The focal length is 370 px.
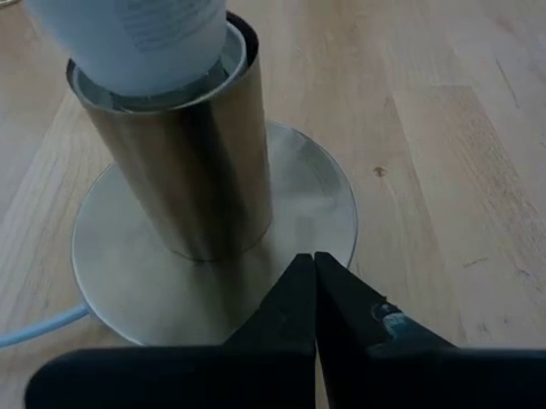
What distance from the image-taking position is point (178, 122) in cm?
7.9

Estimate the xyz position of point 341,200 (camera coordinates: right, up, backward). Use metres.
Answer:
(0.028, 0.002, -0.148)

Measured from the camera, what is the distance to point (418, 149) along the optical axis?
0.549ft

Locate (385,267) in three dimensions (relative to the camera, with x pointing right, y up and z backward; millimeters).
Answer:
(41, -23, -133)

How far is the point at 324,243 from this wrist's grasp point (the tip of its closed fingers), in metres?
0.028

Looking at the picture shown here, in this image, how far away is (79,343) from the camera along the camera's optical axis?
124 mm

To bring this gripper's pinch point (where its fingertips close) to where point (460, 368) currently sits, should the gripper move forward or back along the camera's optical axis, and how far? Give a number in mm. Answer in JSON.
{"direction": "back", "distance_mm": 74}

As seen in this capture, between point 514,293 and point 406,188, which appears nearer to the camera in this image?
point 514,293

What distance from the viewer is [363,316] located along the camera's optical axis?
6.8 centimetres

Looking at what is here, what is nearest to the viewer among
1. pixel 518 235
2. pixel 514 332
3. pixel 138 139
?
pixel 138 139

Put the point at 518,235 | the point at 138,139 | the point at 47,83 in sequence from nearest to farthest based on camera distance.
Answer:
the point at 138,139 < the point at 518,235 < the point at 47,83

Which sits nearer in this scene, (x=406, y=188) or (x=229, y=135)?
(x=229, y=135)

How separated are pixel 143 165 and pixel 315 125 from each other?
0.352ft

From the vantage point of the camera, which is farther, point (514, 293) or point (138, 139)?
point (514, 293)

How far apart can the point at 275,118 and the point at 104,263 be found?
102 mm

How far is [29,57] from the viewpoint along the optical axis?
0.735ft

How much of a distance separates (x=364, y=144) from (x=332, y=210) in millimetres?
44

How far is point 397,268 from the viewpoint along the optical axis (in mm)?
133

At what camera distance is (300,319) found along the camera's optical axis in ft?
0.219

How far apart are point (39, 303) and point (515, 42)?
27.5cm

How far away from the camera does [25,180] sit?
0.167 metres

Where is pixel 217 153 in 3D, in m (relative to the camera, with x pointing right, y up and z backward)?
(-0.014, 0.013, -0.092)

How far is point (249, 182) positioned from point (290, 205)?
0.038m

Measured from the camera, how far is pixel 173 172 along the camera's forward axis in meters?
0.093

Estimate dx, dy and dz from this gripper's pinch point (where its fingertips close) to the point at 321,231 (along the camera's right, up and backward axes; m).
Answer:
(0.006, 0.010, -0.030)

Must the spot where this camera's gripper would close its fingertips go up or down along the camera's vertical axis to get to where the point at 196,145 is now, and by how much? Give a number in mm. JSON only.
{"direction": "up", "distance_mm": 34}
